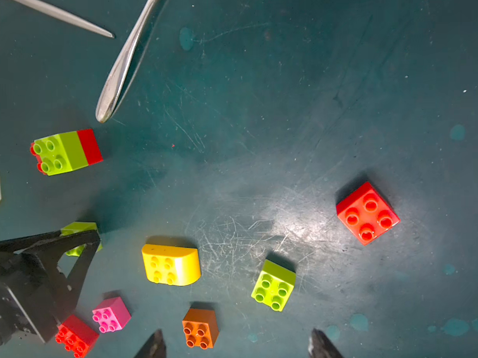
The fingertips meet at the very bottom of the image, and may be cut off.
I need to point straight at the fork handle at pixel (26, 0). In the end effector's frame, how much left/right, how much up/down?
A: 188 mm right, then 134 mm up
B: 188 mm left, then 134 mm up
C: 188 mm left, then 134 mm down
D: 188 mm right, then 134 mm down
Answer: B
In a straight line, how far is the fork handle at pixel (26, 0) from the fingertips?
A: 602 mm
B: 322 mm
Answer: B
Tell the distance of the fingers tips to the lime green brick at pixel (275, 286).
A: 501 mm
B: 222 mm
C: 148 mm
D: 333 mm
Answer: C
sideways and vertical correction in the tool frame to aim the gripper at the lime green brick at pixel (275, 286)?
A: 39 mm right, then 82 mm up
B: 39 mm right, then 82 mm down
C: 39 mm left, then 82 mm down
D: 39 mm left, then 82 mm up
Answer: B
